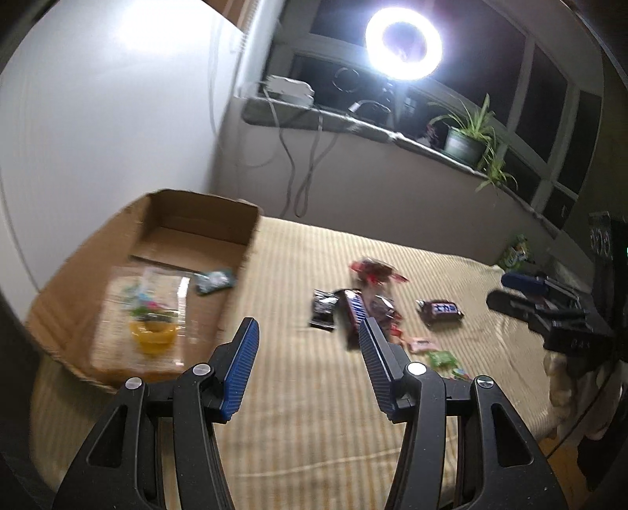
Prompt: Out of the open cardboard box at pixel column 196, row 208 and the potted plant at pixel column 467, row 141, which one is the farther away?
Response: potted plant

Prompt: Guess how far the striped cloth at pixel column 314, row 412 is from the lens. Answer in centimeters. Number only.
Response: 17.2

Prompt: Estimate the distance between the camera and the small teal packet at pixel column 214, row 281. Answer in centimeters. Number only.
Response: 25.3

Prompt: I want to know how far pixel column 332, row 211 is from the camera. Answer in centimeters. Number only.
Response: 73.1

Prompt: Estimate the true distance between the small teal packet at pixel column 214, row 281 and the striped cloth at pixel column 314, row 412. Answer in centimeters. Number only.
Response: 17.1

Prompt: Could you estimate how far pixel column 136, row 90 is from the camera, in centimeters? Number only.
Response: 19.2

